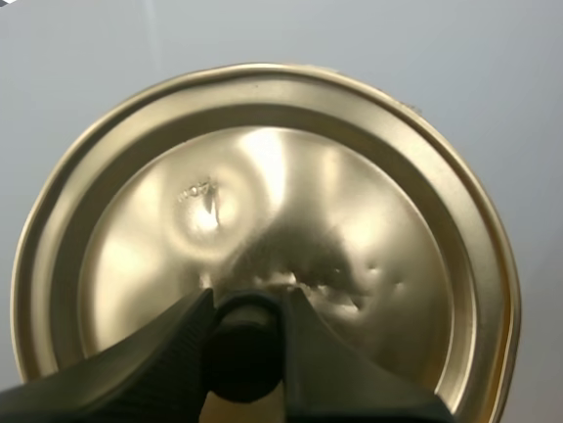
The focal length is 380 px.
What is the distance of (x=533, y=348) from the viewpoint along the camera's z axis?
1.550ft

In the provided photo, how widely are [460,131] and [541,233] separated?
15.4 centimetres

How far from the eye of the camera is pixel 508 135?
1.342 feet

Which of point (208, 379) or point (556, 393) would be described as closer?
point (208, 379)

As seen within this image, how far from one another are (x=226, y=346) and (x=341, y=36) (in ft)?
1.306

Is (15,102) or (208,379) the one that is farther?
(15,102)

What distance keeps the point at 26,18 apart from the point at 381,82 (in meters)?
0.424

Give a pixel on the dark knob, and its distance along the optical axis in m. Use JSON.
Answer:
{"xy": [244, 352], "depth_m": 0.110}

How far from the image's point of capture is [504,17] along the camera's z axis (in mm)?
403

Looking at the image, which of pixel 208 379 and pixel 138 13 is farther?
pixel 138 13

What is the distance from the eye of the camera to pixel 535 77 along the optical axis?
403mm

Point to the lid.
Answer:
(263, 201)

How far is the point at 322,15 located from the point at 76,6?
0.286 meters

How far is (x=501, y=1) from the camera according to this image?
40.2 centimetres

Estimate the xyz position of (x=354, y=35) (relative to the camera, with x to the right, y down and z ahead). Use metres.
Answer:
(0.081, -0.196, 0.420)

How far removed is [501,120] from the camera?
1.341ft

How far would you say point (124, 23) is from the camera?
1.454ft

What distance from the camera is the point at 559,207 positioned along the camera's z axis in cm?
42.5

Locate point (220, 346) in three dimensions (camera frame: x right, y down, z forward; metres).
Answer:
(-0.018, 0.039, 0.111)
